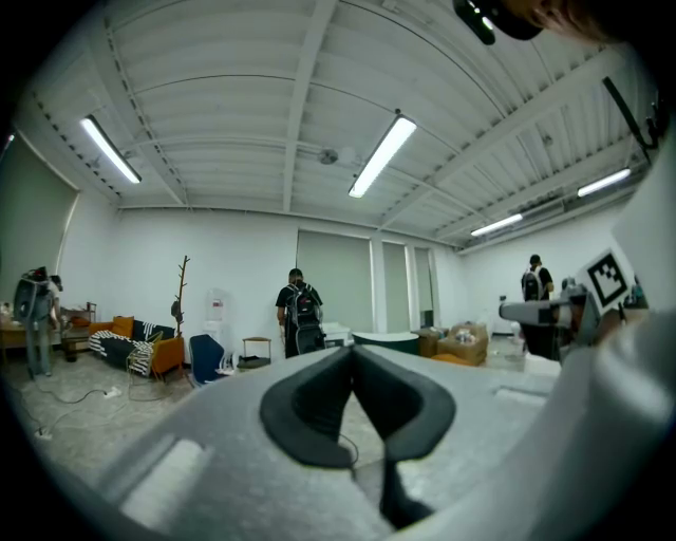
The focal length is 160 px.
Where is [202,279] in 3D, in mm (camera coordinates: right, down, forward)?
(-2258, 181, 2045)

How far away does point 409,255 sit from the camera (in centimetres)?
361.0

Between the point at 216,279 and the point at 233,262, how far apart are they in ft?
1.307

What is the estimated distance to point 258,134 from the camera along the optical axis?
4.217ft

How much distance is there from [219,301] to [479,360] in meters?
4.076

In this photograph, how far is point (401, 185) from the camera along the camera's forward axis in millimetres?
2248

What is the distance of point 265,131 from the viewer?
49.91 inches

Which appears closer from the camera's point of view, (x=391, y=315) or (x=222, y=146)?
(x=222, y=146)

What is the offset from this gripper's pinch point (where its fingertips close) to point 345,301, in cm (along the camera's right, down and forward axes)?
(2.0, 57.8, 284.8)

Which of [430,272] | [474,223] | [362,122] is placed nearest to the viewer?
[362,122]

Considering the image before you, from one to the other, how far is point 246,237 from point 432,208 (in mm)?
3430

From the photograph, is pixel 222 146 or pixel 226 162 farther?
pixel 226 162

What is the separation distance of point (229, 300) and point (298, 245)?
1488 millimetres

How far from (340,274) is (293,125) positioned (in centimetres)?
240.8

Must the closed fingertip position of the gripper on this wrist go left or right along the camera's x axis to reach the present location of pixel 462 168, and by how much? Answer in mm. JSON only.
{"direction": "right", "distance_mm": 1455}

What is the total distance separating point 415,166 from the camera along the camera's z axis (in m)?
1.847

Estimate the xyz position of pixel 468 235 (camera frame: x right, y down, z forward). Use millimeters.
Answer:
(3407, -910, 3710)

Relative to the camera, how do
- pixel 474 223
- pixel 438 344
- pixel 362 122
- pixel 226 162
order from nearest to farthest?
pixel 362 122
pixel 226 162
pixel 438 344
pixel 474 223

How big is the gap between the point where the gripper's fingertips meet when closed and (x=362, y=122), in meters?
1.920

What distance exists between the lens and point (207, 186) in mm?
1887

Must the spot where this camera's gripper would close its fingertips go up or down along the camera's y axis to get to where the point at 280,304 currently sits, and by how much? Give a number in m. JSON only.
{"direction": "down", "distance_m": 0.373}

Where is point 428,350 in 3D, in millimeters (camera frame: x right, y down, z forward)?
(1416, 1392, 2349)

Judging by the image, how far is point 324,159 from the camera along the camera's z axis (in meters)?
1.364

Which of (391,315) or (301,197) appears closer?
(301,197)

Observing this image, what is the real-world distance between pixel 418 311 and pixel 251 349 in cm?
323.1

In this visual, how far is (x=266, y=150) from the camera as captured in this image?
4.981 feet

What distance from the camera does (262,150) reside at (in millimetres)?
1511
